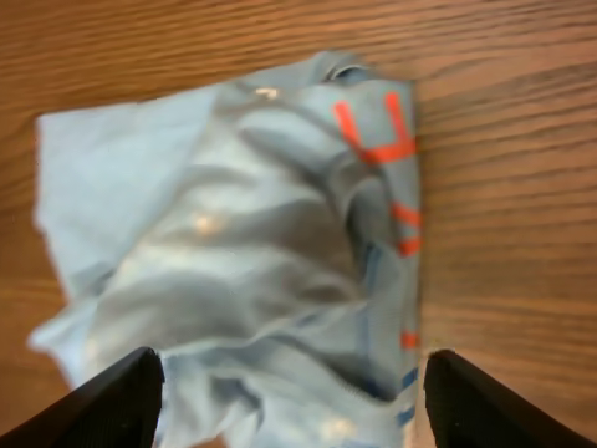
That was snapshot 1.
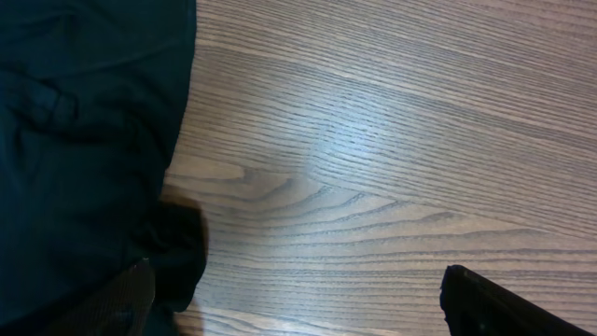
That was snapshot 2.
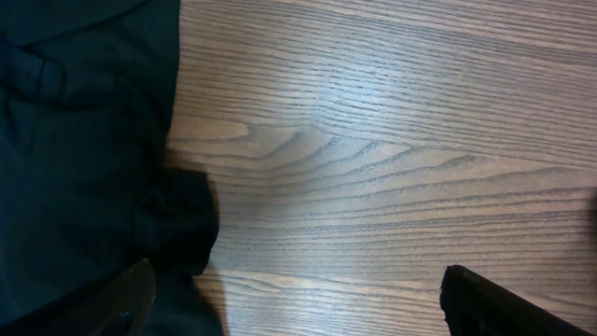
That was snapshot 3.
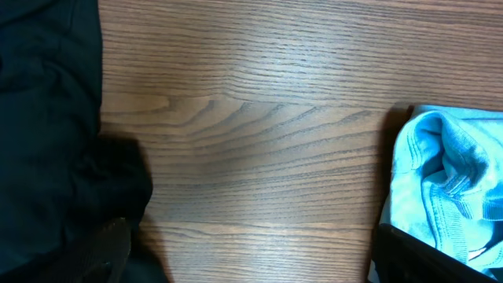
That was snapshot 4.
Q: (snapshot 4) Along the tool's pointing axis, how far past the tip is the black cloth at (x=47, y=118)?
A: 11.6 centimeters forward.
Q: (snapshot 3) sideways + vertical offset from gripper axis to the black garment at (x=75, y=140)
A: 14.7 centimeters to the left and 0.2 centimeters up to line up with the black garment at (x=75, y=140).
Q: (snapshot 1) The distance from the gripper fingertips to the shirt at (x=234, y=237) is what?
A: I estimate 9.6 centimeters.
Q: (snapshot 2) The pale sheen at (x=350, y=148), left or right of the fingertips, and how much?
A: Looks like 4.2 centimeters to the right.
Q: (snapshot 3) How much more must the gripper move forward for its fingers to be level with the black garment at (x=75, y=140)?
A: 11.4 centimeters.
